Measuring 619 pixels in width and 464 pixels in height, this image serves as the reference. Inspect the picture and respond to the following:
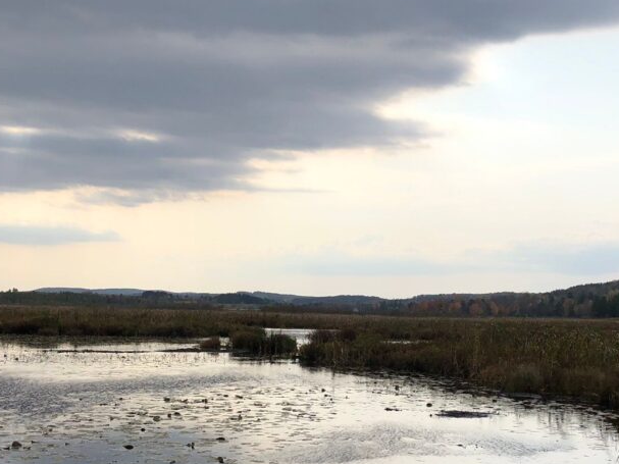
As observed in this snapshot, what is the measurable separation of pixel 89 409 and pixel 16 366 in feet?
34.2

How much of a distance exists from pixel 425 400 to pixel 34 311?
48101 mm

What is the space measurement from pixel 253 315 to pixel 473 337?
1784 inches

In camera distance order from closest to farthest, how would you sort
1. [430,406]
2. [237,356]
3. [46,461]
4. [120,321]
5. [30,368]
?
[46,461], [430,406], [30,368], [237,356], [120,321]

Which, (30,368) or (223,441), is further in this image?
(30,368)

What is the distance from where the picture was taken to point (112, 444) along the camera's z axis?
12117 mm

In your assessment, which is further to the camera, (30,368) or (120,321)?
(120,321)

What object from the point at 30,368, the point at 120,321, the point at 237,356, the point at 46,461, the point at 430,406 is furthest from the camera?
the point at 120,321

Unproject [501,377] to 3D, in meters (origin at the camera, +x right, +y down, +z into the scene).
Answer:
(6.06, 4.63, 22.18)

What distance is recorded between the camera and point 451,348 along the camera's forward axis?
2759 cm

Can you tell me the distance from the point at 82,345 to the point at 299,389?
19442 millimetres

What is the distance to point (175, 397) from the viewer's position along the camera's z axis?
17.9 m

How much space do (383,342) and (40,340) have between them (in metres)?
19.2

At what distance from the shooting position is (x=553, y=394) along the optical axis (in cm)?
2027

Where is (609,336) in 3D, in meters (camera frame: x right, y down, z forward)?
(10.55, 3.68, 24.69)

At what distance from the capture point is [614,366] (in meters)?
19.8

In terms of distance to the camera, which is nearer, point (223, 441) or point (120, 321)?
point (223, 441)

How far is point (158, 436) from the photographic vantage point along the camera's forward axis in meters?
12.7

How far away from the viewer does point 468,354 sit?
25683mm

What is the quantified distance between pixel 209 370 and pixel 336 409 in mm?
9561

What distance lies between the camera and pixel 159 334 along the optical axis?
152 ft

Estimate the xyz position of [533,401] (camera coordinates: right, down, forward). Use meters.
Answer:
(6.05, 4.58, 18.83)

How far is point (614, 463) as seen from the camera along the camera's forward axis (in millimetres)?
11298
